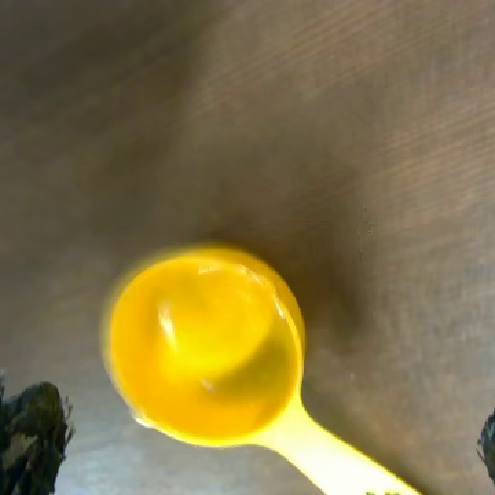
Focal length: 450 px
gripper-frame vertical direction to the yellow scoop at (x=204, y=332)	down
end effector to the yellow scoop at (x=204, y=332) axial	0.067 metres
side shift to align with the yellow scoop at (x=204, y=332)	left by 0.029 metres
